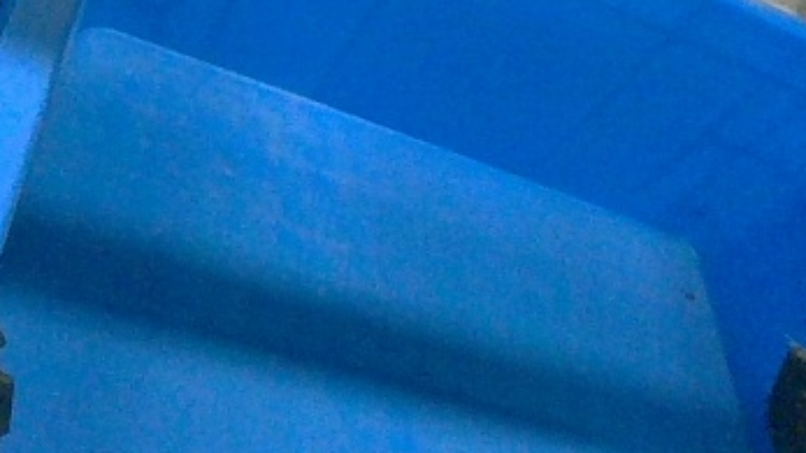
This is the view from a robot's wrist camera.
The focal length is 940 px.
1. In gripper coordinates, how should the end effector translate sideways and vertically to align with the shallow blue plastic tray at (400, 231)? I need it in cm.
3.6 cm to the right / 20.0 cm down
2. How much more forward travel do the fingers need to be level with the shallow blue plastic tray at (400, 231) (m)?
~0.329 m
